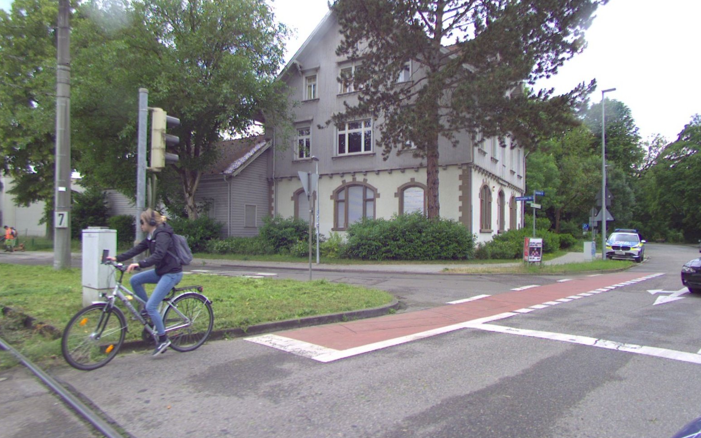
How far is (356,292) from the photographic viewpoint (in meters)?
9.80

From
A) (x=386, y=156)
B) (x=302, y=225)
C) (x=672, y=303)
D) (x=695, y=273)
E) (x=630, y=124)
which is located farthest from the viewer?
(x=630, y=124)

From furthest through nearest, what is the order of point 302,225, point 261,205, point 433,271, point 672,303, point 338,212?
point 261,205, point 338,212, point 302,225, point 433,271, point 672,303

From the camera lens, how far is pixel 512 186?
33.3m

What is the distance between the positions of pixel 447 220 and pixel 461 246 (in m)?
1.32

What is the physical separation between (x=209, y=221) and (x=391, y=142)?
12.0 metres

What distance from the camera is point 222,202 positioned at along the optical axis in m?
27.0

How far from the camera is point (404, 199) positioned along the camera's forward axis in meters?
25.2

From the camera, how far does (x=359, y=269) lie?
17.1 meters

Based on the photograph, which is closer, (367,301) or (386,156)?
(367,301)

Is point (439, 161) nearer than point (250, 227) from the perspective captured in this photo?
Yes

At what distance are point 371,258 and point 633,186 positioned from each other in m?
61.1

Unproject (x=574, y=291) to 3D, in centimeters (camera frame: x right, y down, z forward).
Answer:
(564, 176, 1182)

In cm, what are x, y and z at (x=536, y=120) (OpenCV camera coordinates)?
(738, -375, 1863)

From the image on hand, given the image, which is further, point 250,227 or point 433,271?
point 250,227

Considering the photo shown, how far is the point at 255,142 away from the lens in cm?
2978

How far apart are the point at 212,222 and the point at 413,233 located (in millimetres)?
11857

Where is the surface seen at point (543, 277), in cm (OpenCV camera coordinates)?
(635, 186, 1542)

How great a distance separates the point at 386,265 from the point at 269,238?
727 centimetres

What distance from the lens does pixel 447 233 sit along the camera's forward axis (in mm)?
20318

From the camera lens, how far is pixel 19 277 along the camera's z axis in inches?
490

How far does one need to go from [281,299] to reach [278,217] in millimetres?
15708

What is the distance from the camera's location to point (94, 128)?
2441 cm
